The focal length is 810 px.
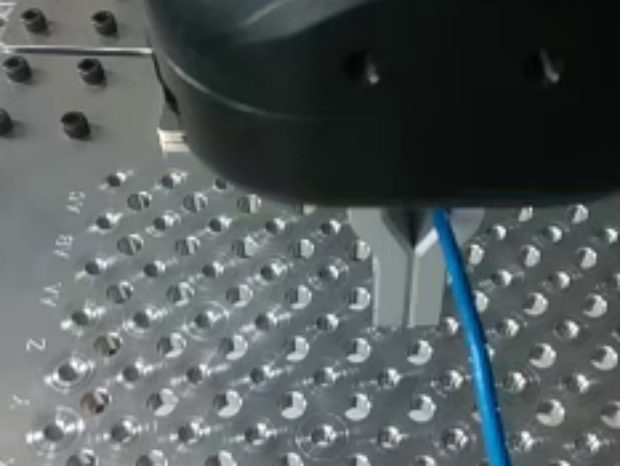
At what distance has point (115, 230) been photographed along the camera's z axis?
291 millimetres

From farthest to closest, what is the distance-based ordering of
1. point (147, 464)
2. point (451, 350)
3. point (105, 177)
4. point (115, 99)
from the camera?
point (115, 99)
point (105, 177)
point (451, 350)
point (147, 464)

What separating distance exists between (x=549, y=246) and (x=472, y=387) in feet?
0.21

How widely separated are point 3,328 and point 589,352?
190mm

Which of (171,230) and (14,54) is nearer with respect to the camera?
(171,230)

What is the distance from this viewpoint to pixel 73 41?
1.160 feet

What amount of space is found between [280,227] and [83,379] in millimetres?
86

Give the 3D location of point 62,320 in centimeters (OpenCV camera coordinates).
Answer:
(-8.1, 2.9, 26.9)

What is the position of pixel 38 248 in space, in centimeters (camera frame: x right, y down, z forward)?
(-9.4, 0.6, 28.7)

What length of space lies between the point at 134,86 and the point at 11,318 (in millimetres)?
113

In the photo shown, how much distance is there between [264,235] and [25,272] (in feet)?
0.27

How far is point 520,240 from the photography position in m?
0.29

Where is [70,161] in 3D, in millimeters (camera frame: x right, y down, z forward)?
(-90, -27, 312)

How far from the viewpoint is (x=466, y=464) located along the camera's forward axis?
0.773ft

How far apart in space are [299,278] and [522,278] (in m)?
0.08

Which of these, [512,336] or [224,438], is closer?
[224,438]

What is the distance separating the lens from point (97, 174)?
0.31 metres

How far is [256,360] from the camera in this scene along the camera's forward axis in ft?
0.85

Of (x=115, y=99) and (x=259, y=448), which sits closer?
(x=259, y=448)

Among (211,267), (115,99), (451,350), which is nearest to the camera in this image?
(451,350)

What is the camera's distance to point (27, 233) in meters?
0.29

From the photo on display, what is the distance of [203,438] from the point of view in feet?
0.80

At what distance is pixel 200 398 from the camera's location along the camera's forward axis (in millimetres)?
250
